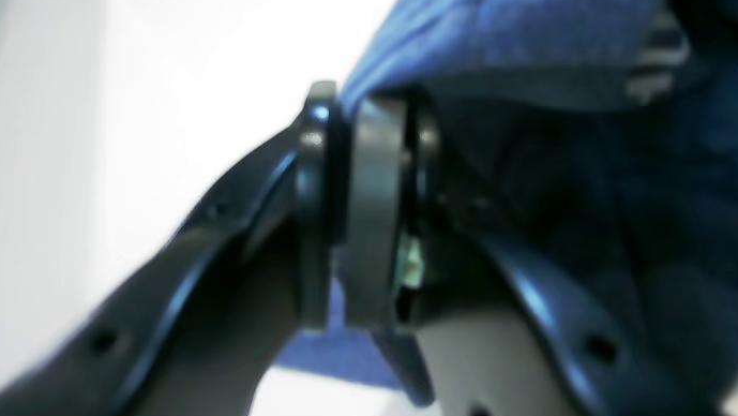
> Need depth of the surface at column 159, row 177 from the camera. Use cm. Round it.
37 centimeters
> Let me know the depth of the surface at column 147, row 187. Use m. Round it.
0.37 meters
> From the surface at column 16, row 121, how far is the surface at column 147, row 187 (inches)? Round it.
5 inches
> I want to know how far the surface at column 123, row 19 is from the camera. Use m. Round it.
0.49 meters
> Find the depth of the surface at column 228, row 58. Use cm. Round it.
44 centimeters
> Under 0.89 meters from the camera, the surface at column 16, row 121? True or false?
true
